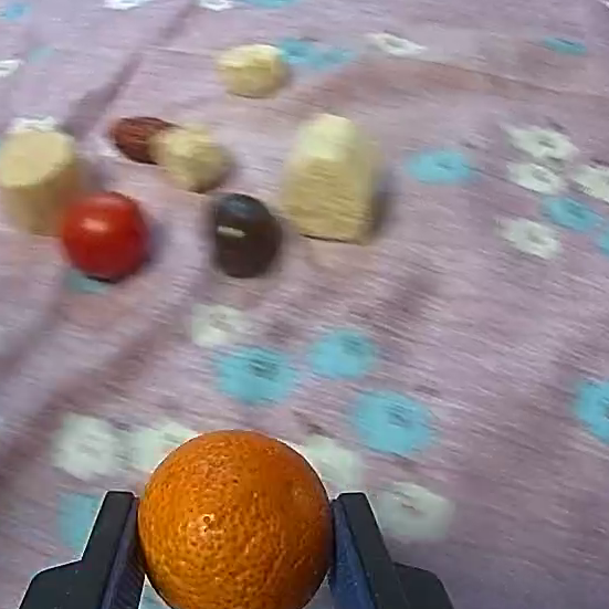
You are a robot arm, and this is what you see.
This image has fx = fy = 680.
Suppose a lens blur is added that grows stronger with distance from the camera. Which of the dark fruit at pixel (242, 229) or the orange at pixel (235, 513) would be more blurred?
[a] the orange
[b] the dark fruit
-> b
Looking from the camera, where would a wedge on the dark fruit at pixel (242, 229) stop it from drifting sideways into the red tomato at pixel (101, 229), right or left?
[a] right
[b] left
-> b
Suppose someone rolled the dark fruit at pixel (242, 229) directly at the red tomato at pixel (101, 229). Would it head toward the right or left of the photo?
[a] right
[b] left
-> b
Moving straight from the camera at a steady speed, which of the orange at pixel (235, 513) or the red tomato at pixel (101, 229) would be reached later?
[a] the orange
[b] the red tomato
-> b
Counting pixel rows from the top of the image, which of the orange at pixel (235, 513) or the red tomato at pixel (101, 229) has the lower row index?
[a] the orange
[b] the red tomato
-> b
If the photo were rotated 90 degrees clockwise, which would be further right: the red tomato at pixel (101, 229) or the orange at pixel (235, 513)?
[a] the red tomato
[b] the orange
-> a
